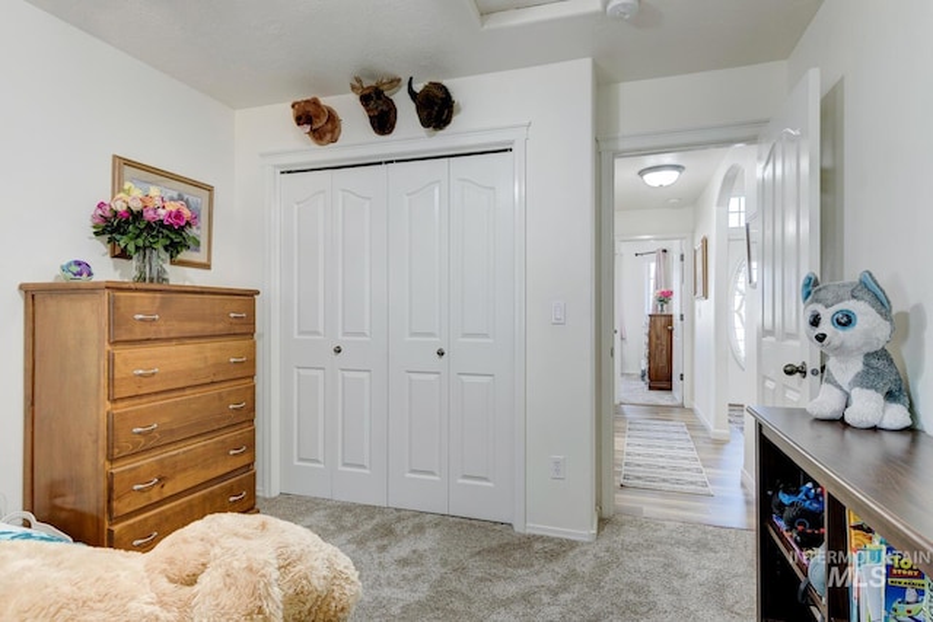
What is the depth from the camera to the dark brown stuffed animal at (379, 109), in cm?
263.7
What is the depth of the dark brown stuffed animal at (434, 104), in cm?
255.5
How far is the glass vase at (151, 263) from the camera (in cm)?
221.5
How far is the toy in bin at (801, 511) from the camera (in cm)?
134.8
